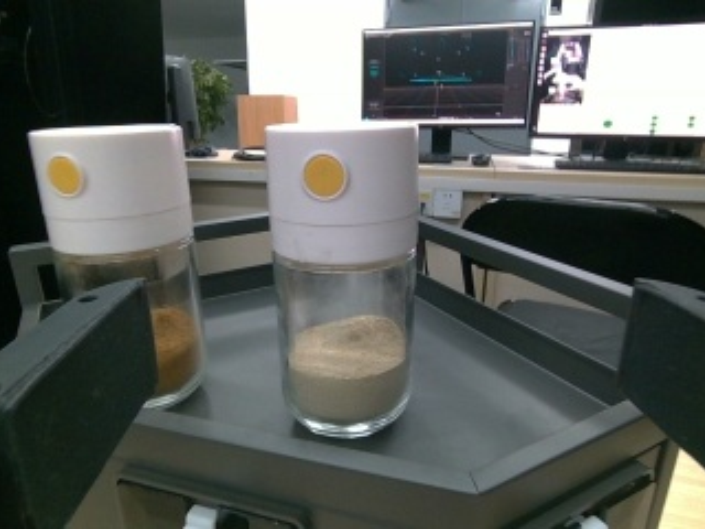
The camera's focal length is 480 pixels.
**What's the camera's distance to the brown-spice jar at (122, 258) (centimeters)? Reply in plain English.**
It's about 20.5 centimetres away.

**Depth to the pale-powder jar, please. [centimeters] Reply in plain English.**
Roughly 19.3 centimetres.

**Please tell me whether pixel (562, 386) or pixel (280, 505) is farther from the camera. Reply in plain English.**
Pixel (562, 386) is more distant.

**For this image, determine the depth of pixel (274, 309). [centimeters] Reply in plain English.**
35.5 centimetres from the camera.

